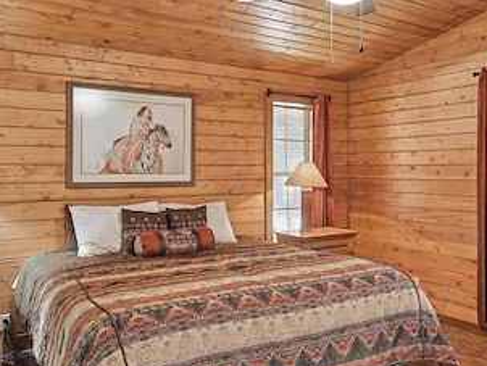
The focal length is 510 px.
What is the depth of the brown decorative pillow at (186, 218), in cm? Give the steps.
Edges: (166, 219), (207, 215)
Actual span: about 32.5 cm
Apparent span = sqrt((207 - 166)^2 + (219 - 215)^2) = 41 px
Depth = focal length * actual span / apparent span = 510 * 32.5 / 41 = 404.3 cm
